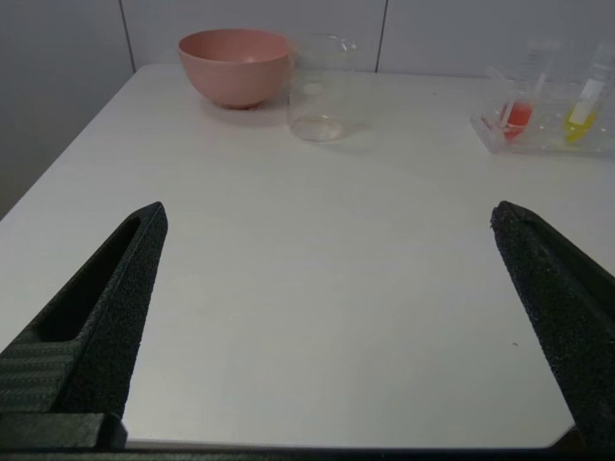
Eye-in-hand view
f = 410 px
**The spot at pixel (233, 444) and the spot at pixel (291, 366): distance?
A: 0.029 m
B: 0.059 m**
B

**The spot at pixel (381, 324) and the spot at pixel (150, 41): distance?
A: 1.042 m
B: 0.196 m
C: 0.597 m
D: 0.342 m**
C

**The spot at pixel (145, 163) and the spot at pixel (213, 136): distance?
A: 0.250 m
B: 0.148 m
C: 0.422 m
D: 0.087 m**
D

**ok so the spot at pixel (181, 116) and the spot at pixel (145, 163), which one is further away from the camera in this shot
A: the spot at pixel (145, 163)
B: the spot at pixel (181, 116)**
B

**So how far away from us is the spot at pixel (233, 444) in this picture?
A: 0.375 m
B: 0.232 m**
B

**Depth check: which is nearer the camera, the spot at pixel (291, 366) or the spot at pixel (213, 136)?
A: the spot at pixel (291, 366)
B: the spot at pixel (213, 136)**
A

**Range to the spot at pixel (381, 324)?
A: 0.071 m
B: 0.035 m
C: 0.146 m
D: 0.299 m**
D

